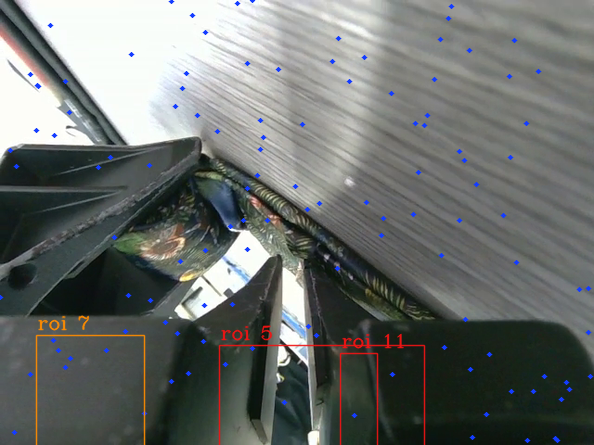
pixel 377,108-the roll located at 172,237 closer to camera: pixel 377,108
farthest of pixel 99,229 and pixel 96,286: pixel 96,286
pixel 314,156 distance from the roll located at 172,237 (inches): 3.3
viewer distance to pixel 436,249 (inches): 3.3
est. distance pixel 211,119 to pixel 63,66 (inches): 9.9
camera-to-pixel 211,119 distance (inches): 5.3
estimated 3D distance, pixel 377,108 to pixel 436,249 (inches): 1.5
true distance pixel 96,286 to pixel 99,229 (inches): 2.7
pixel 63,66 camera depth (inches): 11.9
